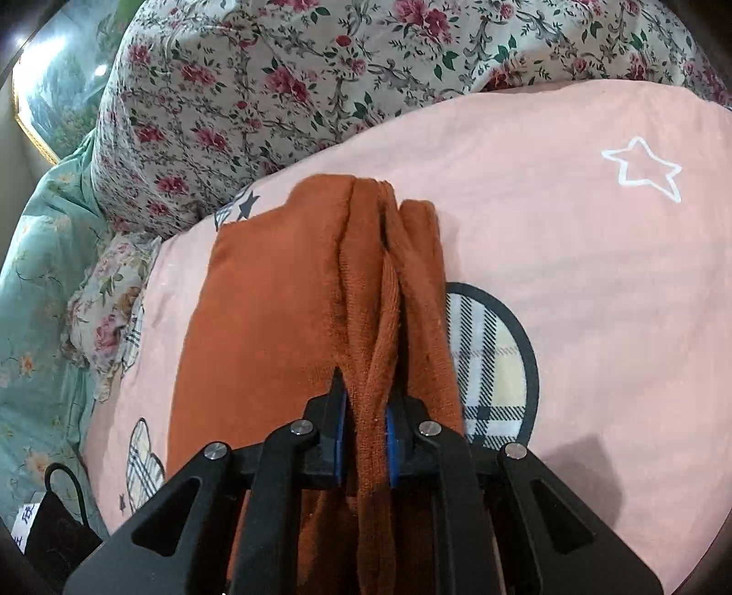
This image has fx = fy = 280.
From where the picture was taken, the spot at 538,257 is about 11.1 centimetres away.
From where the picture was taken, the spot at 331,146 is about 27.4 centimetres away.
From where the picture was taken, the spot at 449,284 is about 13.4 centimetres away.
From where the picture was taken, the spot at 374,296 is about 11.1 centimetres away.
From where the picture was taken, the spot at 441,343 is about 10.6 centimetres away.
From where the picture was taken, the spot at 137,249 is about 51.8 centimetres away.
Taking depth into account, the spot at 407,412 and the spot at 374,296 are 4.7 centimetres apart.
